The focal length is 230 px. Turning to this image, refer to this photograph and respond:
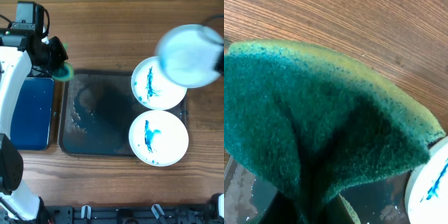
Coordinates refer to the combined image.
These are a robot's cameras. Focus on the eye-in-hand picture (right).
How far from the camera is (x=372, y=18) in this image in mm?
266

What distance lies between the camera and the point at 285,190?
0.241 ft

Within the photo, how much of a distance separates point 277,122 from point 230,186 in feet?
0.657

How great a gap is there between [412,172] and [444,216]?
0.385ft

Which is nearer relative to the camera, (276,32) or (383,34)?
(276,32)

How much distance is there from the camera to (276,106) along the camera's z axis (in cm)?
7.3

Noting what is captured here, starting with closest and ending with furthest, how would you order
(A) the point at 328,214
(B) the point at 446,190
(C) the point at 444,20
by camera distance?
(A) the point at 328,214
(C) the point at 444,20
(B) the point at 446,190

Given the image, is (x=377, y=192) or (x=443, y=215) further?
(x=443, y=215)

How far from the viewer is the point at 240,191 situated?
0.782 ft

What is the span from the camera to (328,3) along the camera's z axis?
241 mm

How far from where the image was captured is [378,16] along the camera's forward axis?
269 millimetres

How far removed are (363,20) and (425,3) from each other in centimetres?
9.0

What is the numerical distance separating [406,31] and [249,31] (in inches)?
7.47

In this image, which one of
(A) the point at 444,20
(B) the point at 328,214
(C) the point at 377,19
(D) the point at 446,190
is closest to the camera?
(B) the point at 328,214

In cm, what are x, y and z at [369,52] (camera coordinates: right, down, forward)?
(3.9, -7.0, 27.4)

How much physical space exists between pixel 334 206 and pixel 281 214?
16 millimetres

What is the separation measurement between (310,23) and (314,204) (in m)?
0.207

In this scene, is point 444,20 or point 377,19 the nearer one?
point 377,19

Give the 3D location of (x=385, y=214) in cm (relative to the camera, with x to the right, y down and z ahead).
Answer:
(6.9, 14.6, 33.6)

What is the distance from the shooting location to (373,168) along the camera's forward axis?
6.9 centimetres

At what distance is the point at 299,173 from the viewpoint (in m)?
0.072

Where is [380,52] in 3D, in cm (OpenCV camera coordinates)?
(5.2, -7.2, 28.0)

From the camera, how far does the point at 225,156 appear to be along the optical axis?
226 mm
